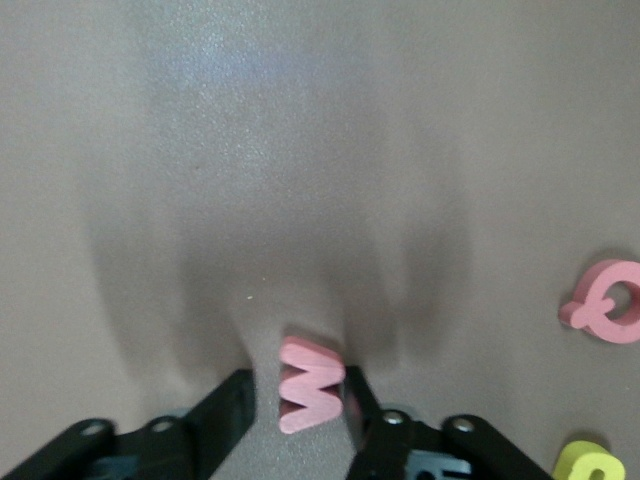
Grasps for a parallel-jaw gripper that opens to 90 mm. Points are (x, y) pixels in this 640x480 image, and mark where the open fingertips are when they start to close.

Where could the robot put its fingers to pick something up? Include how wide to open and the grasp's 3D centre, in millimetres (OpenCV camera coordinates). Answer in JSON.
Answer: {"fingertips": [[250, 381], [368, 381]], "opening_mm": 46, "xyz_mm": [-5, 54, 150]}

